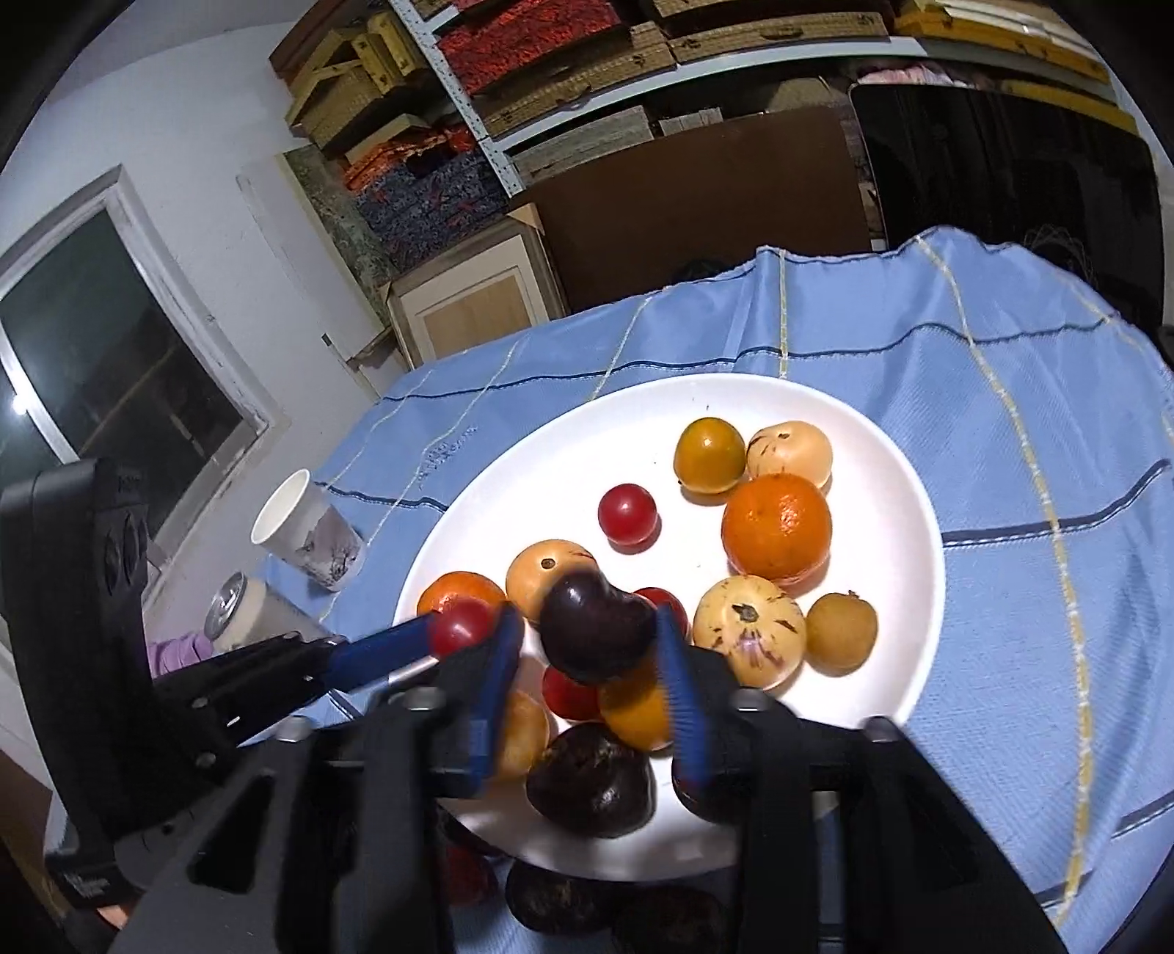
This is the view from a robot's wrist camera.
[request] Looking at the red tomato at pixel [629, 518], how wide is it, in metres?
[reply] 0.029 metres
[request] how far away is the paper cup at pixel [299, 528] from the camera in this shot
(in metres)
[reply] 0.282 metres
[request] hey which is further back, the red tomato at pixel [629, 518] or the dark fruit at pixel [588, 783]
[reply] the red tomato
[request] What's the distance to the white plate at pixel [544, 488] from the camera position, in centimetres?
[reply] 27.6 centimetres
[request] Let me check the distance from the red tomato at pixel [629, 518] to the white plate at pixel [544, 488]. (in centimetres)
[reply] 7.9 centimetres
